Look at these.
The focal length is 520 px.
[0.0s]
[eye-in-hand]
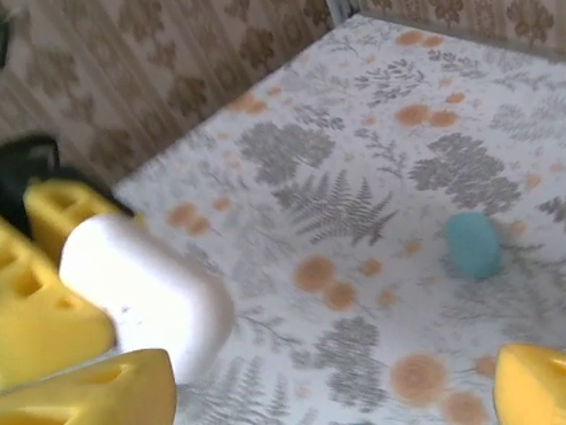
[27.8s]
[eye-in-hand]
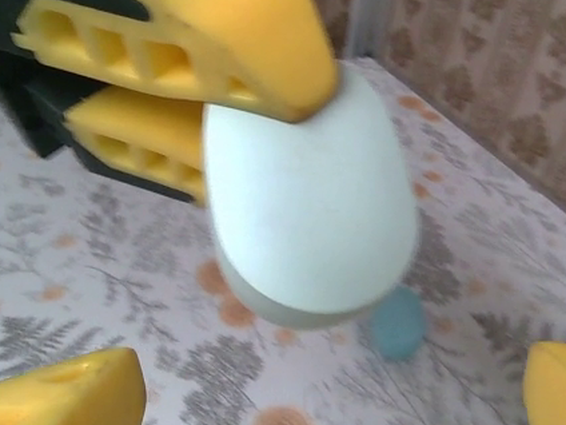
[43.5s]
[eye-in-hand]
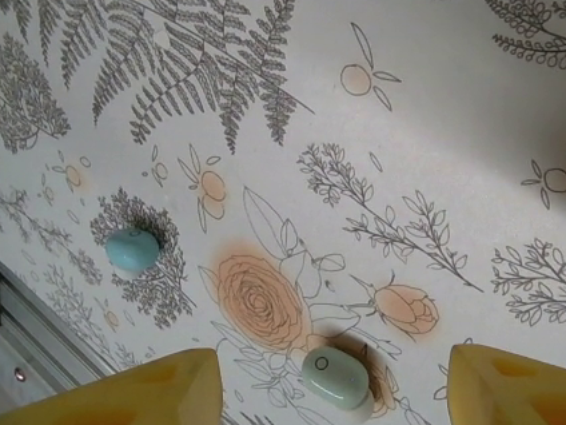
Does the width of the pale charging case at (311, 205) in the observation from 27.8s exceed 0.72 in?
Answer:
yes
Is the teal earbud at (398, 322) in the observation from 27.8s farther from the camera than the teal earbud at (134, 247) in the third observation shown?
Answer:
yes
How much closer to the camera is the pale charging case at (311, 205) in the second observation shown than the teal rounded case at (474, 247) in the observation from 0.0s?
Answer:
13.4 in
